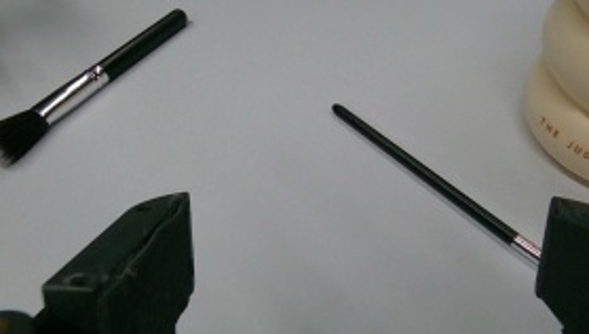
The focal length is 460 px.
Weighing the point at column 220, row 77 against the point at column 332, row 318 for camera distance, the nearer is the point at column 332, row 318.
The point at column 134, row 89 has a depth from the camera of 28.8 cm.
From where the picture was taken, the point at column 454, row 220 is about 19.2 cm away.
The point at column 558, row 11 has a depth from the camera of 18.2 cm.
The estimated depth of the point at column 571, row 254 from the camera is 8.3 cm.
